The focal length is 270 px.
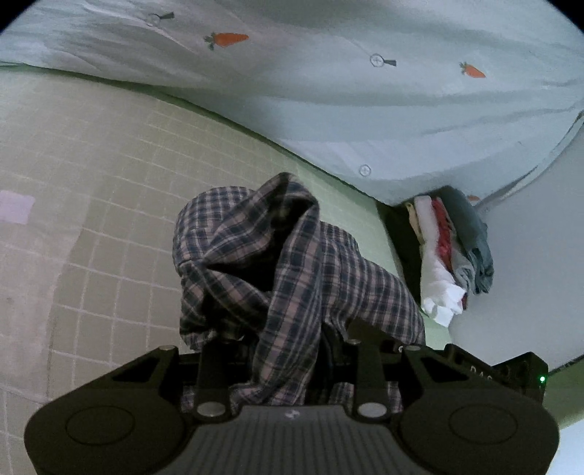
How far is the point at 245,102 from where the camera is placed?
467 mm

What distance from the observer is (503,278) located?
2.083 feet

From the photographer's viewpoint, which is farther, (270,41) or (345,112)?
(345,112)

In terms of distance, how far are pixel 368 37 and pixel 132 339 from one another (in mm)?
542

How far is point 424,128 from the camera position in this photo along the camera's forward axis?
50.4cm

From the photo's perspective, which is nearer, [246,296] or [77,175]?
[246,296]

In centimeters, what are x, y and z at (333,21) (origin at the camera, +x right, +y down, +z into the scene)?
(6.9, -37.9, 32.5)

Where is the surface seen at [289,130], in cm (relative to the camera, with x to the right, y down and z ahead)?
(-0.6, -24.9, 52.8)

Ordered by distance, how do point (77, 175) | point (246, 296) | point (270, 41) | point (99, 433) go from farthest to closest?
point (270, 41)
point (77, 175)
point (246, 296)
point (99, 433)

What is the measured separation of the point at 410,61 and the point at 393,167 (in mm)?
270

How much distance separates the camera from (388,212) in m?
0.721

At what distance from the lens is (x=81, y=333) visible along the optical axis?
17.2cm

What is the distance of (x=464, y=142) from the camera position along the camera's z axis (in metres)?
0.518

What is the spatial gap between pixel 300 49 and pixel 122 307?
46.5 cm

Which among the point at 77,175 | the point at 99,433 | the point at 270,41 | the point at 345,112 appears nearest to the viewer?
the point at 99,433

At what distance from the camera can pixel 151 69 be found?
0.355 m

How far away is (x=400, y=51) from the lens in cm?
35.8

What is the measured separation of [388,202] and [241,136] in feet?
1.433

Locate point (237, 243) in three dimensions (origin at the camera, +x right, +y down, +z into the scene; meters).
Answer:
(-0.022, -0.002, 0.110)

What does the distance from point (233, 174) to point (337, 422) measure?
0.407m

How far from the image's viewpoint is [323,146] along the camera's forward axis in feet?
1.854

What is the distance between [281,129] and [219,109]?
0.453ft

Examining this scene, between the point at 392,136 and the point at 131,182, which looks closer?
the point at 131,182
